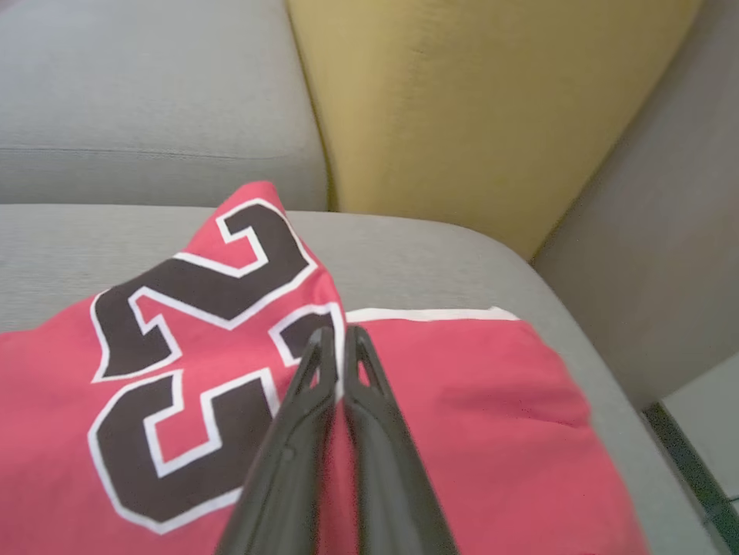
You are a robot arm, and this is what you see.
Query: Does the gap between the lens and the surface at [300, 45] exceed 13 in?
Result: Yes.
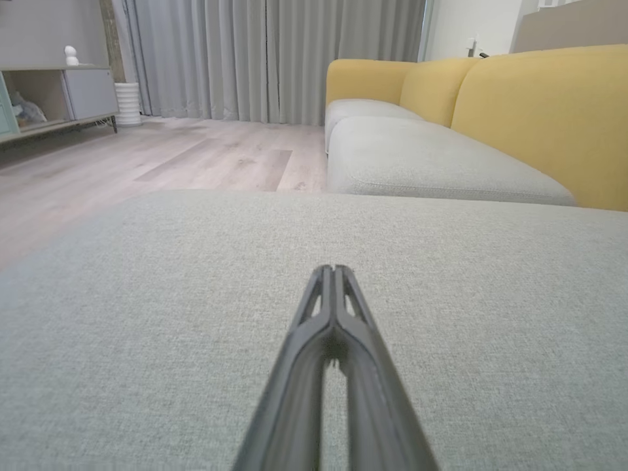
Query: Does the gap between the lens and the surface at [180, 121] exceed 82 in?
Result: Yes.
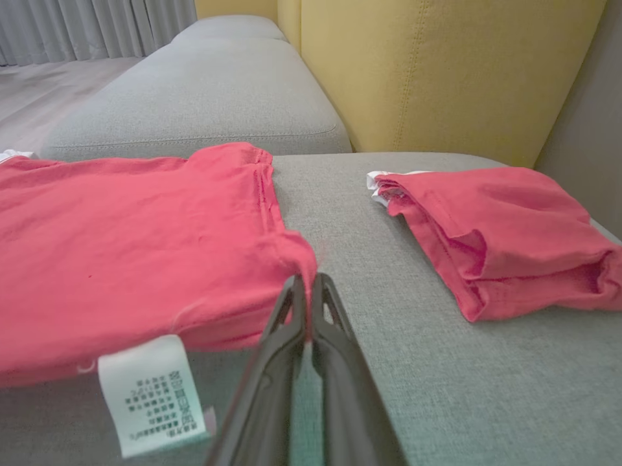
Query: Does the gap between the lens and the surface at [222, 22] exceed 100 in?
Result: No.
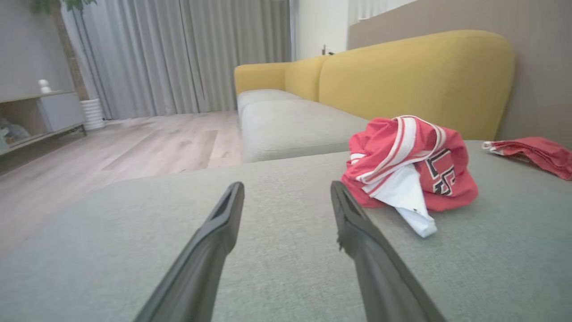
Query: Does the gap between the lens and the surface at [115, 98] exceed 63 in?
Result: Yes.
